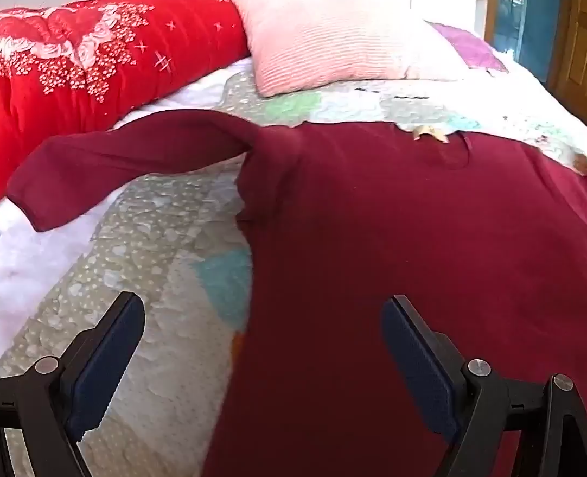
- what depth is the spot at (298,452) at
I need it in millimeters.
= 148
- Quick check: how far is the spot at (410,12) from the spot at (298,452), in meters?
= 0.68
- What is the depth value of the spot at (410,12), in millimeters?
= 507
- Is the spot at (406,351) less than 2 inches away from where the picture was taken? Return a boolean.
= false
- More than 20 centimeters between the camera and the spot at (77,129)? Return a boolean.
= true
